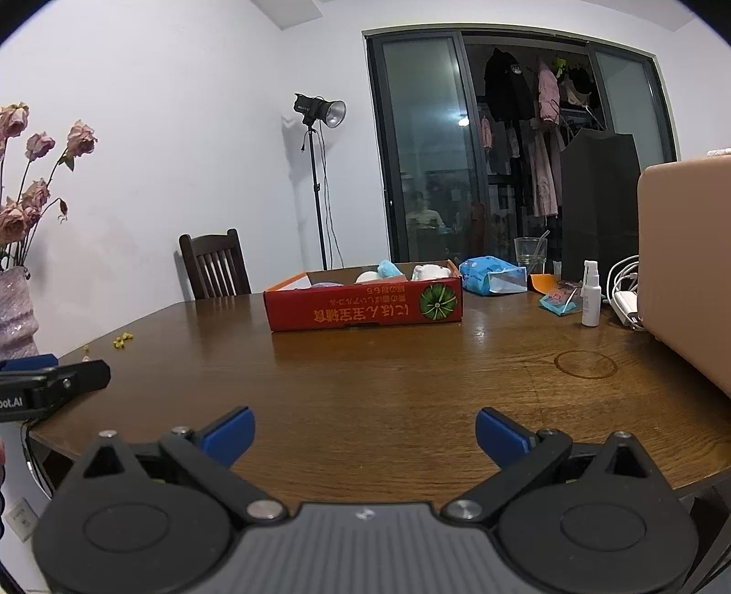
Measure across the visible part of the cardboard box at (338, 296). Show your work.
Real span ≈ 31.3 cm
Edges: (264, 301), (462, 290)
Apparent span = √((462 − 264)² + (301 − 290)²) = 198 px
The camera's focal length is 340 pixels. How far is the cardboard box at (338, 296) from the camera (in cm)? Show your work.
Depth = focal length × real span / apparent span = 340 × 31.3 / 198 = 53.7 cm
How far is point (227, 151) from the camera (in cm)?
132.3
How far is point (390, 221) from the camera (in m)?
2.089
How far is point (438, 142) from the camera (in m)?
1.937
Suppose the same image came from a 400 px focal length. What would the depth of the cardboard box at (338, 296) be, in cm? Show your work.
Depth = focal length × real span / apparent span = 400 × 31.3 / 198 = 63.2 cm
